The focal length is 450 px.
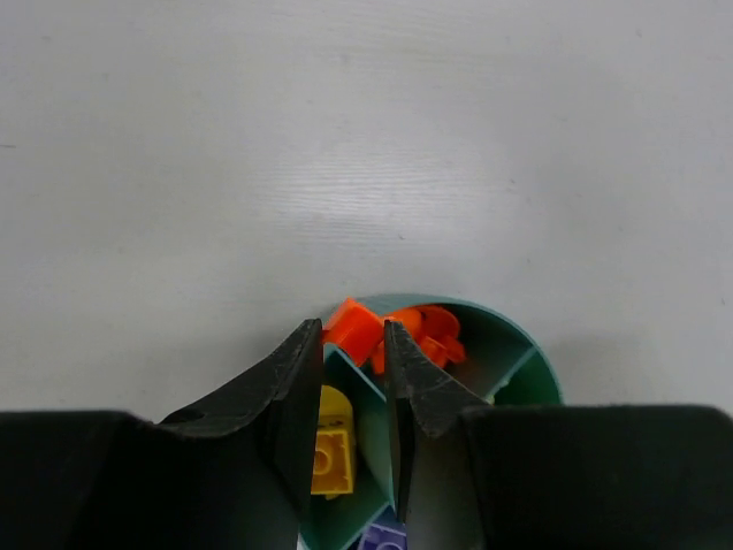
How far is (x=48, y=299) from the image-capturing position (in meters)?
0.257

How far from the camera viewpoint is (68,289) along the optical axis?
0.850 feet

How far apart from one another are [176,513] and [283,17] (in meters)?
0.305

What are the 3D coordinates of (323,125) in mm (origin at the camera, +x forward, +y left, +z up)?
(293, 28, 97)

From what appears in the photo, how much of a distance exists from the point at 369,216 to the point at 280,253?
0.210 feet

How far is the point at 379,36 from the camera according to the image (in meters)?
0.301

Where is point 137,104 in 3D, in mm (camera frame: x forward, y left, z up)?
(266, 135, 101)

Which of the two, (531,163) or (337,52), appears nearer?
(337,52)

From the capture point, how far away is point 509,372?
224 millimetres

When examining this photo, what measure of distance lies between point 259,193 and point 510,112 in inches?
7.43

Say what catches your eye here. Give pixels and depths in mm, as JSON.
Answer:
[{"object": "round teal dish", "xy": [518, 335], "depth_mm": 233}, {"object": "yellow brick", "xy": [329, 445], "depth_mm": 215}, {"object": "orange brick", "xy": [352, 327], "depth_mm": 144}]

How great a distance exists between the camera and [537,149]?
33.2 centimetres

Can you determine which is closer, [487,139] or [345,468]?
[345,468]

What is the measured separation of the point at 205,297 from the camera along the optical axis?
0.910 ft

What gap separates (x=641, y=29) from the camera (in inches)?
13.87

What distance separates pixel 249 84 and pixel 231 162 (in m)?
0.050

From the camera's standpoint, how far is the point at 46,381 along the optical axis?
25.7 cm

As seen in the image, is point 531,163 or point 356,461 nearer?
point 356,461
